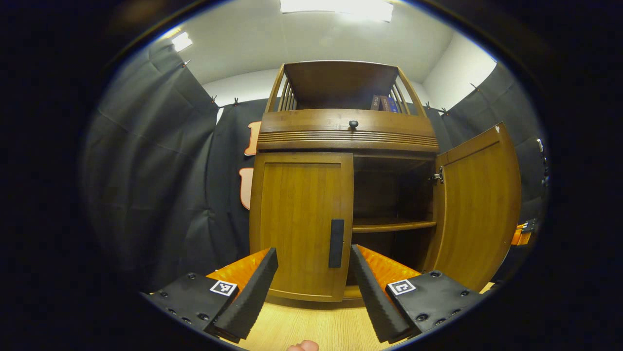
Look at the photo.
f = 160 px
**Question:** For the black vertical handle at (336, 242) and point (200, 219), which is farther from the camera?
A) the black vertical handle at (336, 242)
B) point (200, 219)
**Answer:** B)

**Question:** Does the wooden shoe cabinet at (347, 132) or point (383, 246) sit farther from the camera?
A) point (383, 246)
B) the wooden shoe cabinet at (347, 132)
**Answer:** A)

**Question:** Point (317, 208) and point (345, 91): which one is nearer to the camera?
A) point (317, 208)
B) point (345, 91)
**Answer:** A)

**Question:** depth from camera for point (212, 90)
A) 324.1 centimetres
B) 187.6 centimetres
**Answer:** B)

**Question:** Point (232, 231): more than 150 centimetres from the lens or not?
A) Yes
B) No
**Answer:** B)

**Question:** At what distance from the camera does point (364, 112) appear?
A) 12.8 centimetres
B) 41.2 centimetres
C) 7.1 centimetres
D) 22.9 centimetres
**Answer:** B)

